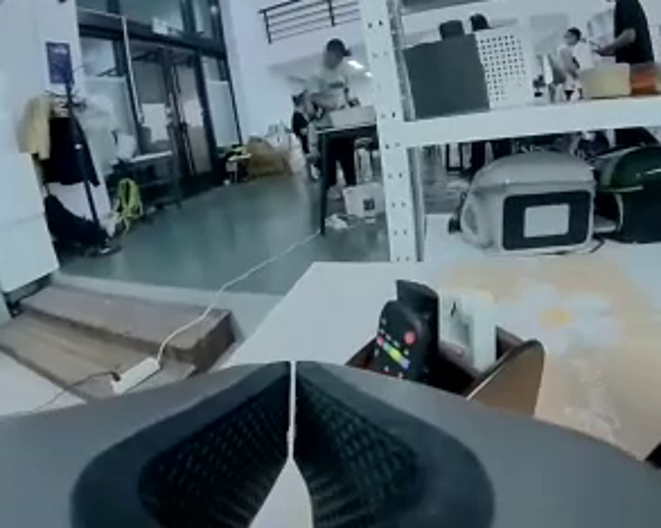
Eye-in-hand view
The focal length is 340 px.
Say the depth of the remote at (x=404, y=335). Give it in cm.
22
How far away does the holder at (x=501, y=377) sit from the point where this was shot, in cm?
22
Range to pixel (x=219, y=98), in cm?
511
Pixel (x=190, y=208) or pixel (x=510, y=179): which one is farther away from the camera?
pixel (x=190, y=208)
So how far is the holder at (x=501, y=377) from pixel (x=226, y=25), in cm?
653
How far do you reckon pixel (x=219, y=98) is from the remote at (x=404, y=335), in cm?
595
